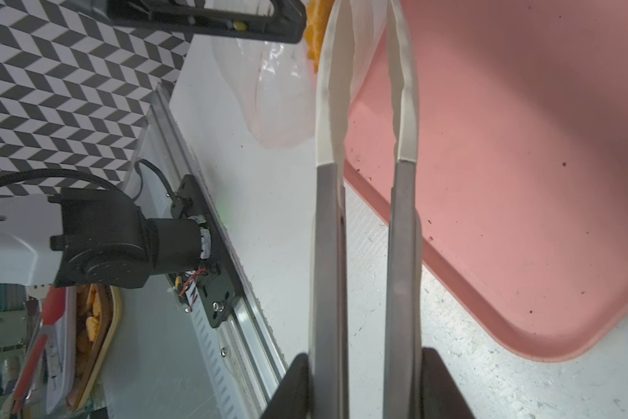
Q: left/right distance from the fingertips to the pink tray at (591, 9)
Use a full sentence.
A: The sideways correction needed to align the end effector with the pink tray is 5 inches right.
Q: Tell me whether the jaws would still fall short of the pink tray once pushed 10 inches along their axis. (yes/no)
A: No.
